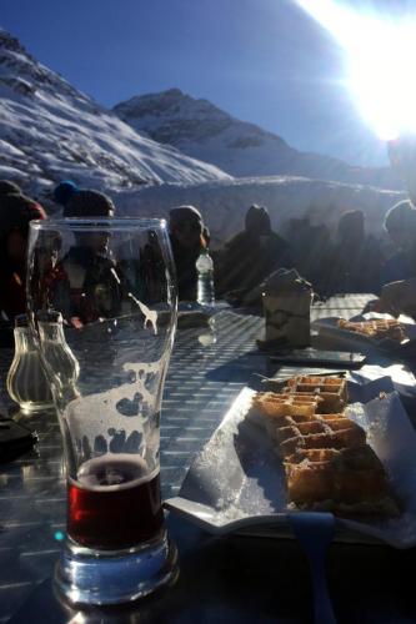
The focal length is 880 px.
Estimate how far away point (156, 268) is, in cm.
113.1
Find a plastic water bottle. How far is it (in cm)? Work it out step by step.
Location: (205, 278)
Opposite edges: (204, 248), (206, 305)
Apparent size = sqrt((206 - 204)^2 + (305 - 248)^2) = 57 px
Real size ≈ 20.0 cm
Depth = focal length * real size / apparent size = 880 * 20.0 / 57 = 308.8 cm
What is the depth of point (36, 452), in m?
1.315
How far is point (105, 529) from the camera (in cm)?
110.8
